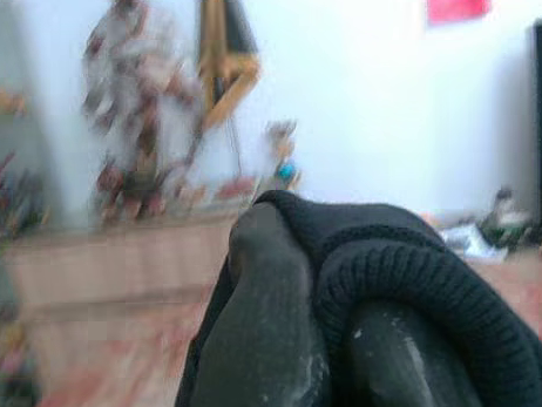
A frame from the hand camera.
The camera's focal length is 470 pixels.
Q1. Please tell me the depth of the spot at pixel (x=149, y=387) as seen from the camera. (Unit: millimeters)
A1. That's 555 mm.

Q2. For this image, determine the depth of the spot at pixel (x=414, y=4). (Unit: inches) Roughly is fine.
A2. About 55 in from the camera.

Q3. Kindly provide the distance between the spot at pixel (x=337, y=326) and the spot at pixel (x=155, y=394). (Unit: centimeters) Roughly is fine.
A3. I'd say 54 cm.

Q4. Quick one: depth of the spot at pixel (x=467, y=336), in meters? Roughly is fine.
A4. It's roughly 0.06 m from the lens.

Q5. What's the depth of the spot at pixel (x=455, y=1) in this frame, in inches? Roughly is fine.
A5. 54 in or so.

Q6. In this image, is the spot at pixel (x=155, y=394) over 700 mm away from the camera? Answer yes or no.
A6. no

